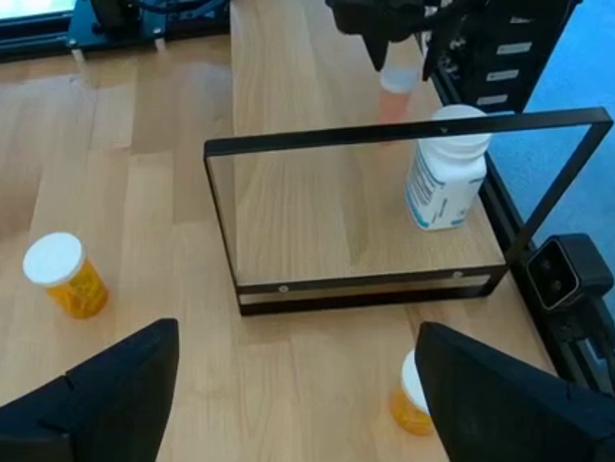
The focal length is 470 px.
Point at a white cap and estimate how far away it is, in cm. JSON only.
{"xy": [55, 257], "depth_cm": 34.7}
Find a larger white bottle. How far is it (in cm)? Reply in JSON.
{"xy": [449, 165], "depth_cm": 30.8}
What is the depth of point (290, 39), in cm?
51.2
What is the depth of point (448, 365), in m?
0.091
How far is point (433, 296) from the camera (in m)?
0.373
